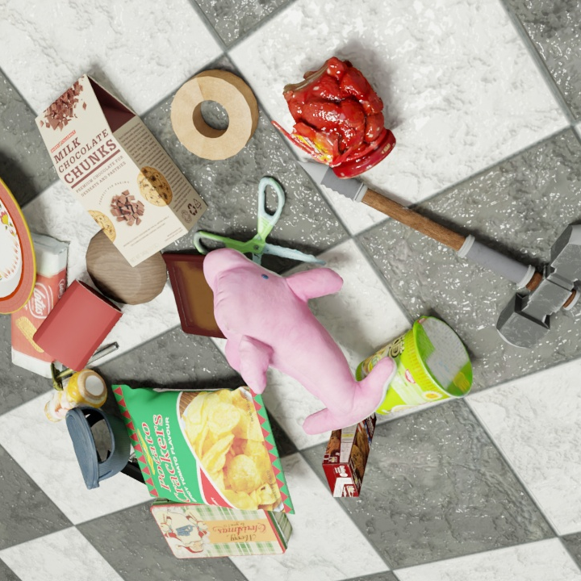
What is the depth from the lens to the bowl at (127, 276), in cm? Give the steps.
Opposite edges: (85, 254), (164, 285)
Real size across the view ≈ 11.2 cm
Apparent size = √((164 − 85)² + (285 − 254)²) = 85 px
Focal length ≈ 740 px
Distance = focal length × real size / apparent size = 740 × 11.2 / 85 = 97.5 cm
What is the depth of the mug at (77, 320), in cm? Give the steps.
Opposite edges: (99, 293), (52, 358)
Real size across the view ≈ 10.9 cm
Apparent size = √((99 − 52)² + (358 − 293)²) = 80 px
Distance = focal length × real size / apparent size = 740 × 10.9 / 80 = 100.8 cm
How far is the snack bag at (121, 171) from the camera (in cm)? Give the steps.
Opposite edges: (58, 96), (174, 241)
Real size across the view ≈ 21.8 cm
Apparent size = √((174 − 58)² + (241 − 96)²) = 186 px
Distance = focal length × real size / apparent size = 740 × 21.8 / 186 = 86.7 cm
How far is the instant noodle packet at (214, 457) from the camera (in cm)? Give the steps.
Opposite edges: (112, 386), (293, 512)
Real size across the view ≈ 31.0 cm
Apparent size = √((293 − 112)² + (512 − 386)²) = 221 px
Distance = focal length × real size / apparent size = 740 × 31.0 / 221 = 103.8 cm
